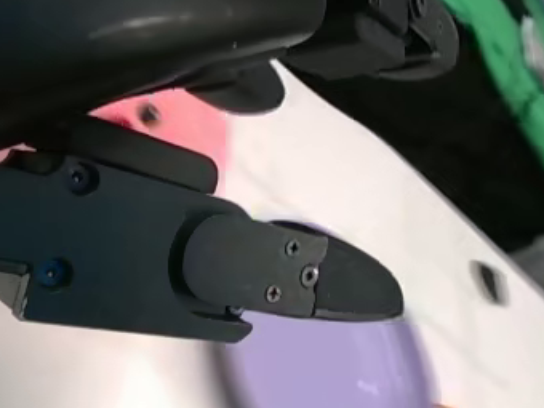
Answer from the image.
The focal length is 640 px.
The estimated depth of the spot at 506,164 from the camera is 103.6 cm.
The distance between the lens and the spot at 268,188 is 51.5 cm.
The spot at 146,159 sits 11.1 cm from the camera.
